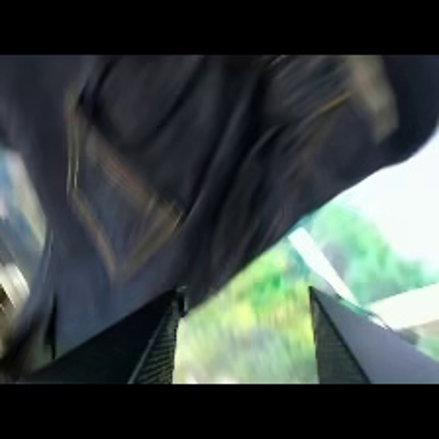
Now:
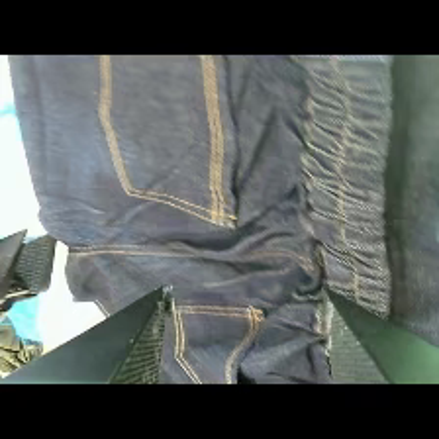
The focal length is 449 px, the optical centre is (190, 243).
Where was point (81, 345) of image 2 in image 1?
on the gripper
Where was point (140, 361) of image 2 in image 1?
on the gripper
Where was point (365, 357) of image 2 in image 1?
on the gripper
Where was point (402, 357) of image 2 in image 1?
on the gripper
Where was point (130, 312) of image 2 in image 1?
on the gripper
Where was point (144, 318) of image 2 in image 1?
on the gripper
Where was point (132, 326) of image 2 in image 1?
on the gripper
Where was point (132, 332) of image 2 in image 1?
on the gripper
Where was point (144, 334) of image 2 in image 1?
on the gripper
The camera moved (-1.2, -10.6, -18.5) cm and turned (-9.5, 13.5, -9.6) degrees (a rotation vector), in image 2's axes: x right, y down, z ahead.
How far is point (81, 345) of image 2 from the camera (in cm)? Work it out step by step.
Match in image 1: it moves with the camera, so can't triangulate
Depth by eye ≈ 11.7 cm
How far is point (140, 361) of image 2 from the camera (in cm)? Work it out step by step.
Match in image 1: it moves with the camera, so can't triangulate
Depth by eye ≈ 13.1 cm
